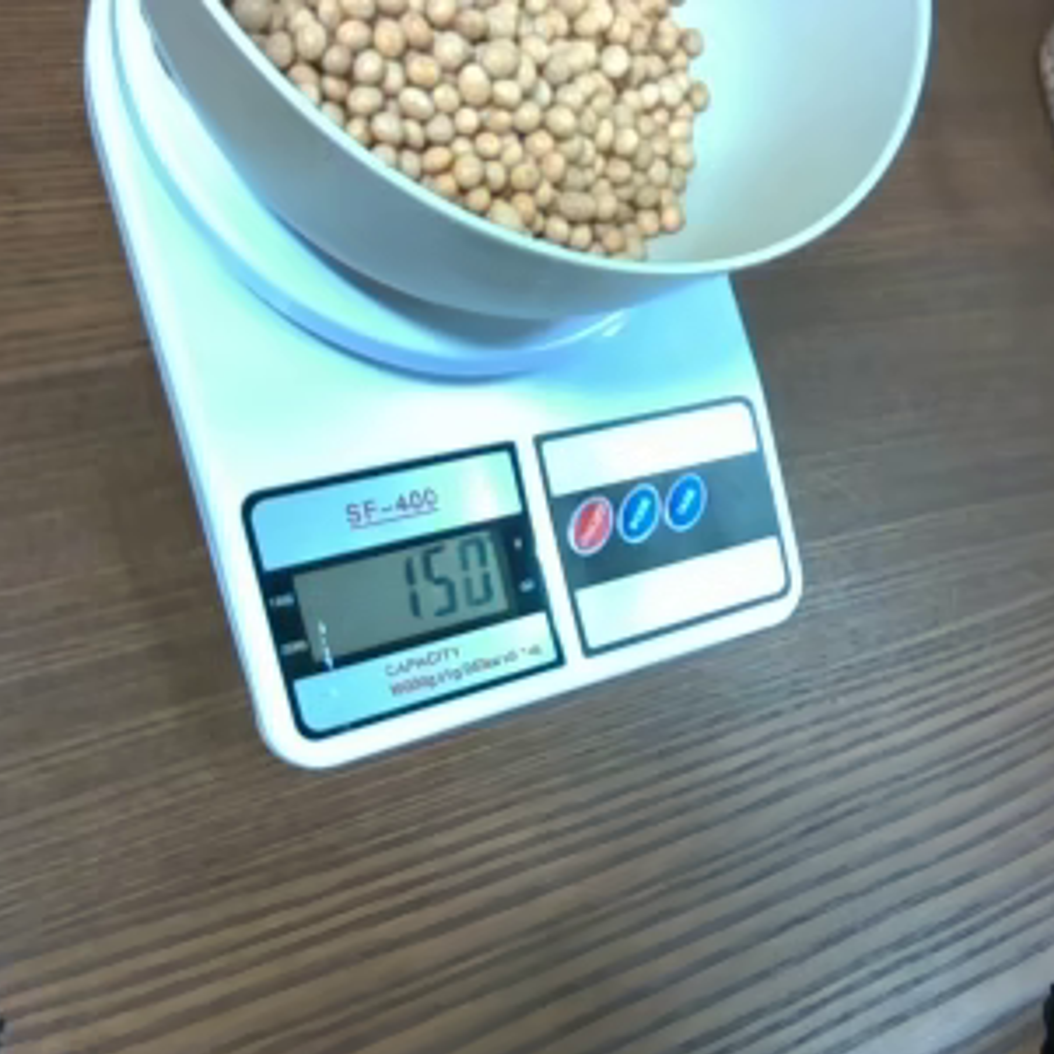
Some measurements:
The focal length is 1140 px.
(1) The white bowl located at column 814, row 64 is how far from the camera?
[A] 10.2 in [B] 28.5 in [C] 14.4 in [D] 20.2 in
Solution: A
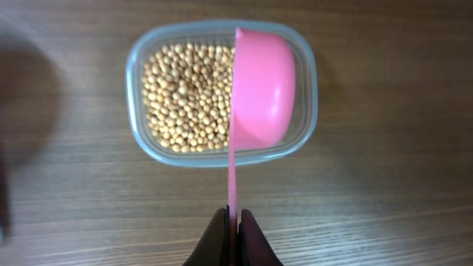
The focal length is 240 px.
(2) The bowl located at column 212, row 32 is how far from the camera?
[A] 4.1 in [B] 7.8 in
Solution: B
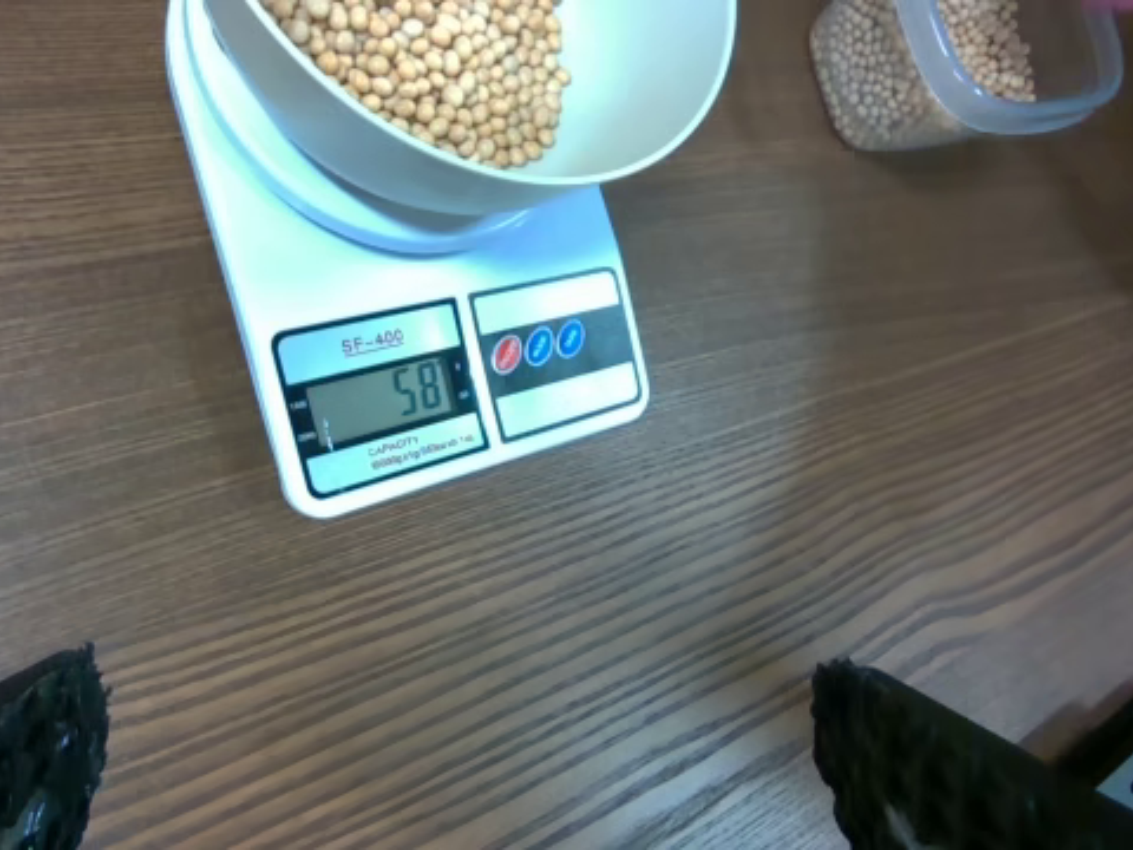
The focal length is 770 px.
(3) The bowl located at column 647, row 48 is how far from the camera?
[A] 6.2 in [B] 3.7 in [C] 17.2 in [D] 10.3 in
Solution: D
